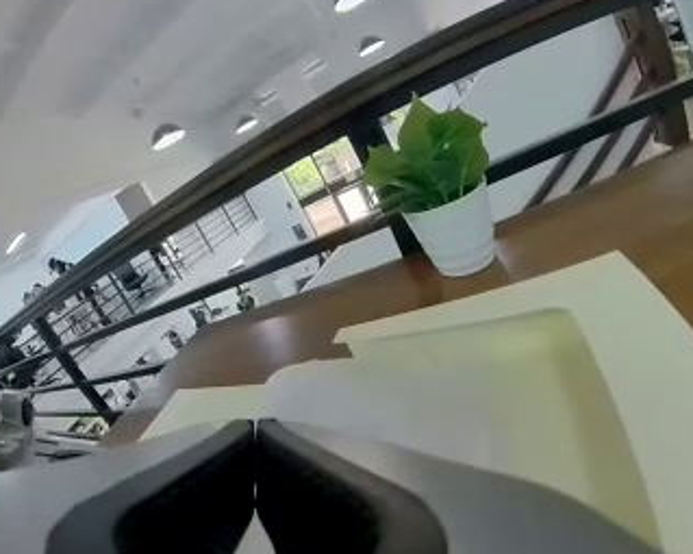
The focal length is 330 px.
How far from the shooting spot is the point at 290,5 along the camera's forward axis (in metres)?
3.90

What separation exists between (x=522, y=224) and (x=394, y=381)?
30.3 centimetres

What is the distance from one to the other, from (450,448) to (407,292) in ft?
0.79

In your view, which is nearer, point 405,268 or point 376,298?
point 376,298

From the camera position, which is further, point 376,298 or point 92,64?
point 92,64

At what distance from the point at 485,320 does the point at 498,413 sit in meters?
0.07

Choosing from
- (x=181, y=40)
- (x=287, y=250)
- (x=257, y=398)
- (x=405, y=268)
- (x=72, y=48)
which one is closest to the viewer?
(x=257, y=398)

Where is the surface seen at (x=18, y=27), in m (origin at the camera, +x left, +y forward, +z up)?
(2.959, 1.627, 2.479)

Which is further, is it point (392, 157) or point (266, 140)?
point (266, 140)

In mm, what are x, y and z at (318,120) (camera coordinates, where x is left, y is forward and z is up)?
(38, 510, 256)

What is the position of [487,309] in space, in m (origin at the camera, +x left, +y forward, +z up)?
(-0.107, 0.252, -0.024)

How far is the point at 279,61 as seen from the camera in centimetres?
499.0

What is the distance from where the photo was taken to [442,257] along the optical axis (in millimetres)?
409

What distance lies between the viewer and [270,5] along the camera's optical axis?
3719 millimetres

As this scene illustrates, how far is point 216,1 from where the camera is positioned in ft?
10.29

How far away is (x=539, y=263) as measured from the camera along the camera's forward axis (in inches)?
14.29

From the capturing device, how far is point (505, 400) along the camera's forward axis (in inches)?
9.18

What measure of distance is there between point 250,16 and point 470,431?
5.31 meters

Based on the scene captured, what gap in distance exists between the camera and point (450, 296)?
39.0 centimetres

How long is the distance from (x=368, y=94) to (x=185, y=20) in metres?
4.47

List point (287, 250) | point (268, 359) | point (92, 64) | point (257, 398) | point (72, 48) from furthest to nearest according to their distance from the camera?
point (92, 64) → point (72, 48) → point (287, 250) → point (268, 359) → point (257, 398)

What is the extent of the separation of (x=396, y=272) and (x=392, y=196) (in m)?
0.14

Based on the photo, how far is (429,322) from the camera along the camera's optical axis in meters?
0.27
